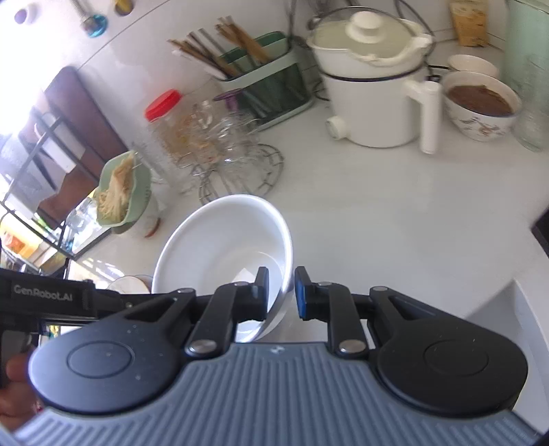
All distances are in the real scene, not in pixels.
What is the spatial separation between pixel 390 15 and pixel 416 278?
1.338ft

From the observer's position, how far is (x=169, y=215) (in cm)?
48.5

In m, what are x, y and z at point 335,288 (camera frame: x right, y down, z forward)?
(0.022, 0.031, 0.094)

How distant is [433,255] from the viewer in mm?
262

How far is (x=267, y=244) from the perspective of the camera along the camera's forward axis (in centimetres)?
17.6

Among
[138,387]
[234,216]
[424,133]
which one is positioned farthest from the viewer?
[424,133]

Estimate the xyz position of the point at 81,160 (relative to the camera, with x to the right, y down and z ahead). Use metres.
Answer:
(-0.437, -0.111, 0.429)

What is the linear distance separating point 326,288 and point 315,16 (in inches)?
19.88

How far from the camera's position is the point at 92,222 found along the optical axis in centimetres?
57.5

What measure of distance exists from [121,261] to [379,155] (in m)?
0.55

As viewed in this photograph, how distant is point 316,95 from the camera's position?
0.55 m

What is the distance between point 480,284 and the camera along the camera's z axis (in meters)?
0.22

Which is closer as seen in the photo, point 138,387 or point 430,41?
point 138,387

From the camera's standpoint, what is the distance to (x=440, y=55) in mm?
507

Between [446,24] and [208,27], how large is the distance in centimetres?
70.6

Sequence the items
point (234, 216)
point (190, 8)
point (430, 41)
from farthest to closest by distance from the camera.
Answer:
point (190, 8), point (430, 41), point (234, 216)

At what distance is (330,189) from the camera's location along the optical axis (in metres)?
0.38

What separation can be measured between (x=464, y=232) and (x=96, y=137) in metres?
0.71

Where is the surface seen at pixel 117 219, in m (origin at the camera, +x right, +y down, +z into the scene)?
(-0.307, 0.018, 0.415)

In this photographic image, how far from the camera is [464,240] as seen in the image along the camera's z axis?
25.4 centimetres

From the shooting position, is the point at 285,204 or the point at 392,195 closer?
the point at 392,195

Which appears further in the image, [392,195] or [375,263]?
[392,195]

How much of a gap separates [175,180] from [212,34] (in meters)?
0.32
